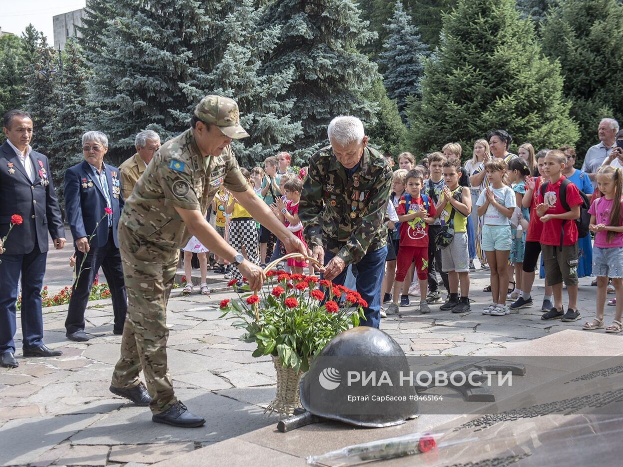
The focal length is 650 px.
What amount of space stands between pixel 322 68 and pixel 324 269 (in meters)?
17.7

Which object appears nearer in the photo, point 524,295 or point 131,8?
point 524,295

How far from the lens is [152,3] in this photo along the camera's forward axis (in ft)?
63.1

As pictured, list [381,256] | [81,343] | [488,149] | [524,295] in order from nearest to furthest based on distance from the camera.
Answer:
[381,256] → [81,343] → [524,295] → [488,149]

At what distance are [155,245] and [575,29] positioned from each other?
19.3 metres

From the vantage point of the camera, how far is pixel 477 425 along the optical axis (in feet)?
11.7

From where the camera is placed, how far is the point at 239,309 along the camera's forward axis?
4.19m

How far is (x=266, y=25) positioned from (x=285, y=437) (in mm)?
19877

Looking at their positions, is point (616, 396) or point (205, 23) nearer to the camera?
point (616, 396)

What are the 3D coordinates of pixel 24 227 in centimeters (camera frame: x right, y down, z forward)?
(-259, -5, 588)

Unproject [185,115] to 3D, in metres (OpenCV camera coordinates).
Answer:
(-3.59, -3.36, 18.60)

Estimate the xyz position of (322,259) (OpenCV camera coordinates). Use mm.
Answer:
(79, 189, 4680)

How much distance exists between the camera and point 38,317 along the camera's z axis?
6.13 meters

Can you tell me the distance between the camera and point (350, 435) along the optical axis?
3.65 m

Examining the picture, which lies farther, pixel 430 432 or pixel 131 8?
pixel 131 8

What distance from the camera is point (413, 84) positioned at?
3204cm

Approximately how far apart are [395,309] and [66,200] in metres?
4.15

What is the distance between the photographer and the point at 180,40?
1932 cm

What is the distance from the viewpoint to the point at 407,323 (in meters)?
7.60

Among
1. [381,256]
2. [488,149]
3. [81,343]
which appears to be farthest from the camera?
[488,149]

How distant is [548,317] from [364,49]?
34.8 meters

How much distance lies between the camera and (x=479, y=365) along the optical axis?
486 cm

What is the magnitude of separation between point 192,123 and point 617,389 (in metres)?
2.98
